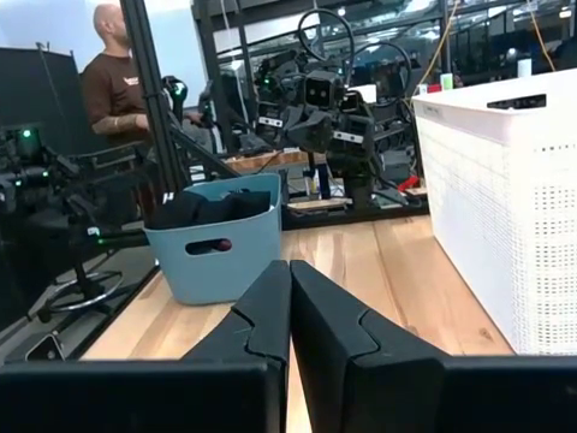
Q: How far apart, point to point, are the teal bin at (x=213, y=245) and pixel (x=575, y=282) (mm)?
A: 363
Q: What's the depth to the teal bin at (x=213, y=245) (mm)?
A: 494
Q: camera to pixel (x=515, y=273) longer than camera to pixel (x=385, y=212)?
A: no
Q: Pixel (x=341, y=261) vs pixel (x=533, y=143): is the first one nearer the camera?
A: no
Q: Compute the depth of pixel (x=66, y=63) in camera coordinates. (Unit: mm)
A: 3241
Q: How far is pixel (x=423, y=158) to pixel (x=385, y=212) (mm)?
A: 183
